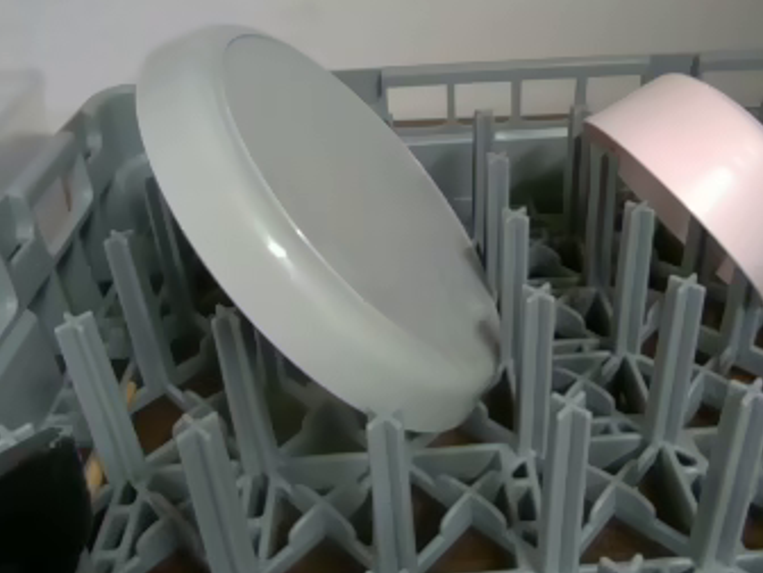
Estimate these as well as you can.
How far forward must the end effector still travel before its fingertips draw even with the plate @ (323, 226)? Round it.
Roughly 14 cm ahead of the tips.

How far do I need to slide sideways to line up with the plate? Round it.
Estimate: 3 cm to the left.

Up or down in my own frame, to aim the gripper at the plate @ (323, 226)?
Move down.

